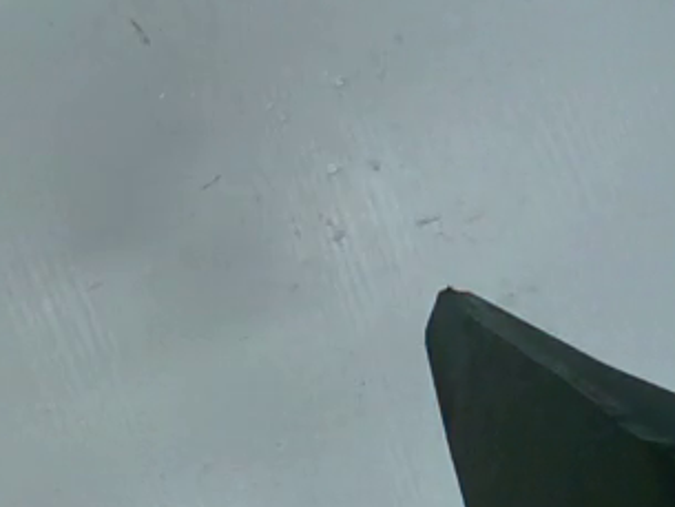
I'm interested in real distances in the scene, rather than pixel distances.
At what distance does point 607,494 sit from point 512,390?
0.025m

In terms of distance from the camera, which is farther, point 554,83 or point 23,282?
point 554,83

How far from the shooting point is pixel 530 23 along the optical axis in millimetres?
407

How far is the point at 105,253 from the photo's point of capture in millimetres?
388

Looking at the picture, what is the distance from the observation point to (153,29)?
1.259ft

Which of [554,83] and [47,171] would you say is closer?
[47,171]

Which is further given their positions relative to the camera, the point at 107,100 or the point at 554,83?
the point at 554,83

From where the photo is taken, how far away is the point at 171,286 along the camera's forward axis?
0.393 metres

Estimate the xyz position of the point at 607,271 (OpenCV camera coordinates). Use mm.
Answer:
(108, 6, 420)

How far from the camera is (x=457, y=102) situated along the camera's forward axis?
0.405 meters

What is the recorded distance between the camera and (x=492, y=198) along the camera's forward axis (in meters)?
0.410

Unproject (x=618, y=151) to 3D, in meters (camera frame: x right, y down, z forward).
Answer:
(0.112, -0.043, 0.417)

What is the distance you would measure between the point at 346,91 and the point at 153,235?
99 mm

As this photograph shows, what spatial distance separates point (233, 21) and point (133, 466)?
189 mm

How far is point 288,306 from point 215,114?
0.279 feet

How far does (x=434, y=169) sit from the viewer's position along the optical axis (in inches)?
15.97

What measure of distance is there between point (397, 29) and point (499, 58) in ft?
0.142

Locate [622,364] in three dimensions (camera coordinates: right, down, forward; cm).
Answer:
(11.4, 4.5, 42.3)

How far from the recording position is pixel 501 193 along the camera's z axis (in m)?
0.411

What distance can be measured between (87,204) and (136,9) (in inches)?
3.27

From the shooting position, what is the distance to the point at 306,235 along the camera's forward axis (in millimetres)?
400
